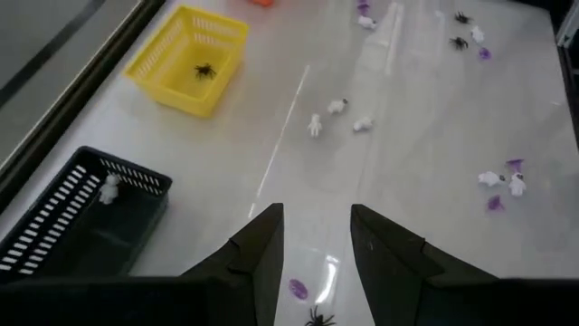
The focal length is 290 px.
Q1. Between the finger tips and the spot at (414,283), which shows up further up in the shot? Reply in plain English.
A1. In the shot, the finger tips appear further up.

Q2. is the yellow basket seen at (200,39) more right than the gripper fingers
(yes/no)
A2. No

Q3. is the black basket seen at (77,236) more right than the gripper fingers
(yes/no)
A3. No

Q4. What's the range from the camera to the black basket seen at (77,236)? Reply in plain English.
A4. The camera is 32.5 cm from the black basket seen at (77,236).

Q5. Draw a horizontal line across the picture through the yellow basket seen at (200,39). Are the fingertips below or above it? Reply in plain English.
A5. In the picture, the fingertips are below the yellow basket seen at (200,39).

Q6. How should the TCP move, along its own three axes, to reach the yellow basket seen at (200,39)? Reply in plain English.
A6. Measured from the fingertips in the gripper frame, the yellow basket seen at (200,39) lies 15.6 cm left, 8.6 cm up and 40.3 cm forward.

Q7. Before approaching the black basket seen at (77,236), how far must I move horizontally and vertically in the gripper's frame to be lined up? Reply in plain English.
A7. The alignment correction needed for the black basket seen at (77,236) in the gripper's own frame is 25.1 cm left and 13.0 cm down.

